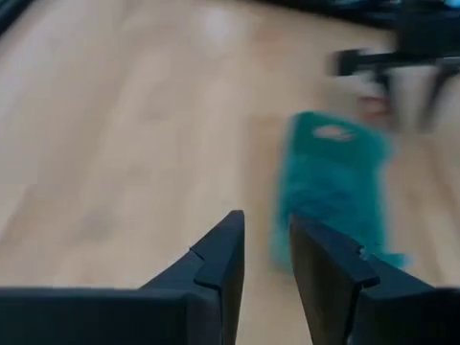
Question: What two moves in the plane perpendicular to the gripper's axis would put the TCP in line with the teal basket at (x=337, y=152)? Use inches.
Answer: 3.9 in to the right, then 1.5 in down

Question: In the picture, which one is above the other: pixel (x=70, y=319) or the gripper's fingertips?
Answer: the gripper's fingertips

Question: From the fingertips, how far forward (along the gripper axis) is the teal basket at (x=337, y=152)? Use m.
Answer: 0.238 m

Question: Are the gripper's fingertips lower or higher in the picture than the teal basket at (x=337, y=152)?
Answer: lower

